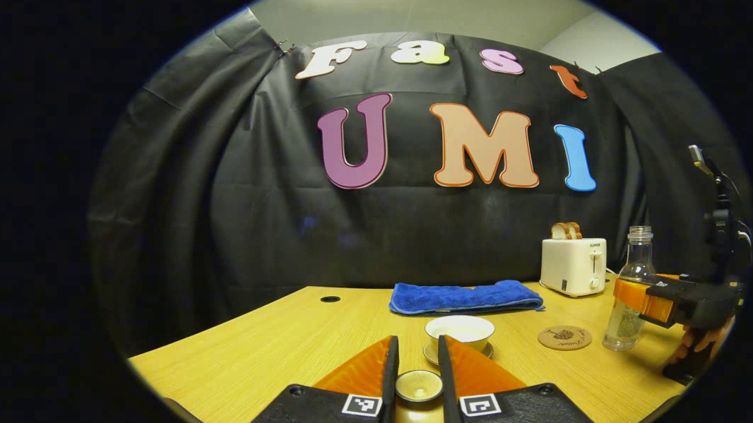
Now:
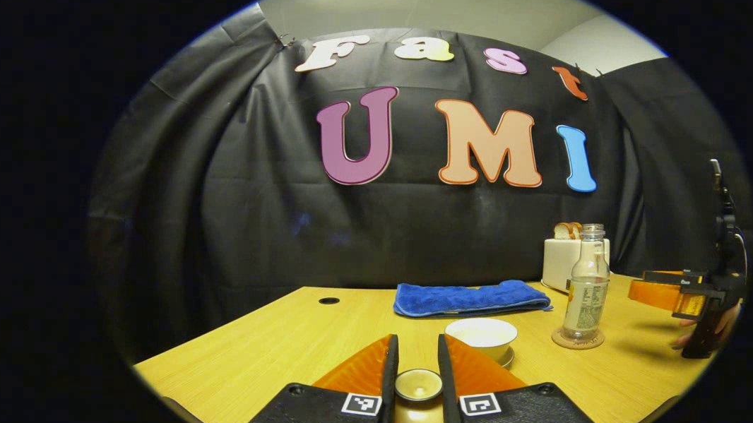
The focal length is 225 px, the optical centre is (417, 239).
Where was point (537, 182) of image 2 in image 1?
[534, 182]
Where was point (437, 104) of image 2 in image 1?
[432, 108]
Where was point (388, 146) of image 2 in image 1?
[384, 151]
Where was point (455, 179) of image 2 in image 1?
[451, 182]
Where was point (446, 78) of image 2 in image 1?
[441, 81]
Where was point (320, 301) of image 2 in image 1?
[321, 299]
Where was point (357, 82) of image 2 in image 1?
[355, 88]
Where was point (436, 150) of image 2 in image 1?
[431, 154]
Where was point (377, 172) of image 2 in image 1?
[375, 176]
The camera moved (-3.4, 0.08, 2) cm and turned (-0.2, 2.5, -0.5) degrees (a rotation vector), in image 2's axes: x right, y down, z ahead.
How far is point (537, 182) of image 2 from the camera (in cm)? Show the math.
Same point in image 1: (534, 182)
Lens distortion: too large to triangulate
Estimated depth ≈ 60.4 cm
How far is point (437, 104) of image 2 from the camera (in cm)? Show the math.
Same point in image 1: (432, 108)
Lens distortion: too large to triangulate
Estimated depth ≈ 56.9 cm
